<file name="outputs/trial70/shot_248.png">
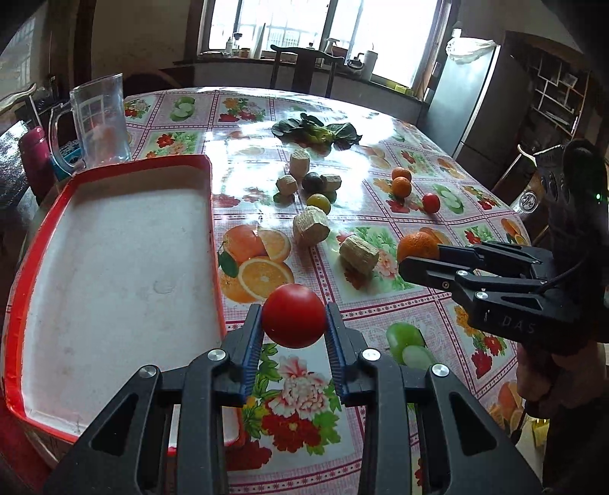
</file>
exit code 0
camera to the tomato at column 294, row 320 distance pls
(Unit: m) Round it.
0.10 m
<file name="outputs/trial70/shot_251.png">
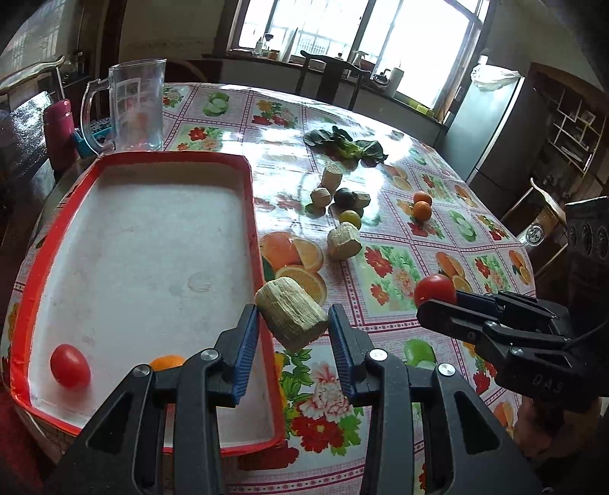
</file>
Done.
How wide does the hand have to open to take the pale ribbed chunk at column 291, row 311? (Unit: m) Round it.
0.03 m
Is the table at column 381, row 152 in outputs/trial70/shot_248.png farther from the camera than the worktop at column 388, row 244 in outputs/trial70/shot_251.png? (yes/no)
Yes
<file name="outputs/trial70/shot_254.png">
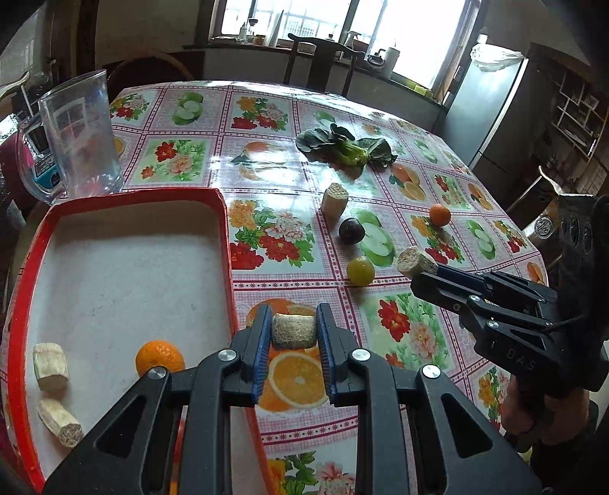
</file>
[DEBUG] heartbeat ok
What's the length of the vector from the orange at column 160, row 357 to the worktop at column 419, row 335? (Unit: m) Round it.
0.22 m
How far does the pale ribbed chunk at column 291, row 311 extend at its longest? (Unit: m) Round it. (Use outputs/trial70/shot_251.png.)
0.04 m
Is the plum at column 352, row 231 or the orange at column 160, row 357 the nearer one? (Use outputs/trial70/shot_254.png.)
The orange
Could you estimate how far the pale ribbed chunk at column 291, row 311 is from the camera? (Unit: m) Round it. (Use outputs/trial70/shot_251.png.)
0.11 m
